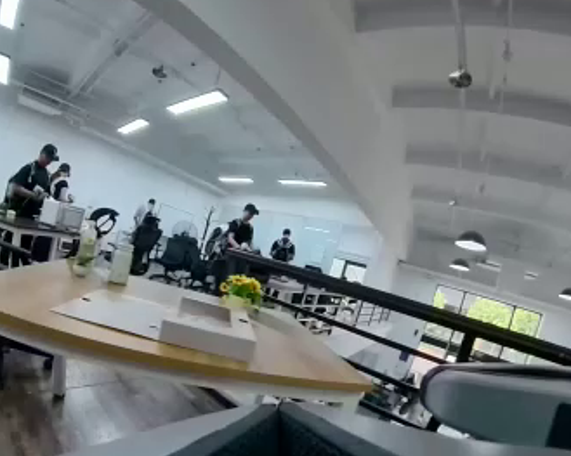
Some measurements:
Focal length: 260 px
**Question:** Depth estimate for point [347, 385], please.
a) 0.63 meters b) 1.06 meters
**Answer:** a)

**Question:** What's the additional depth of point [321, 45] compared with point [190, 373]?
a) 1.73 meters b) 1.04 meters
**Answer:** a)

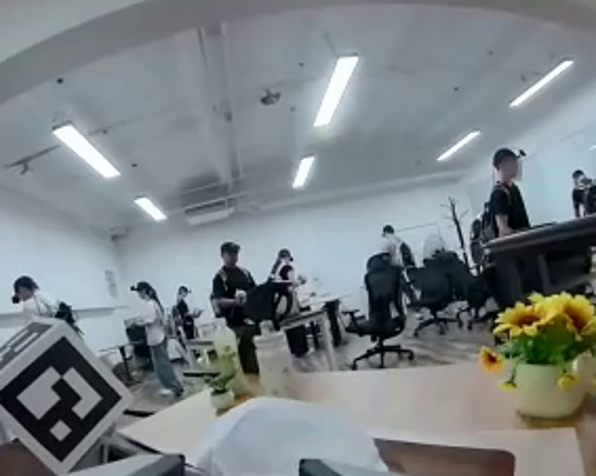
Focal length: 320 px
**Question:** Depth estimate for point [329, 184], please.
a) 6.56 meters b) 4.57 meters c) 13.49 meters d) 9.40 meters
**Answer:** a)

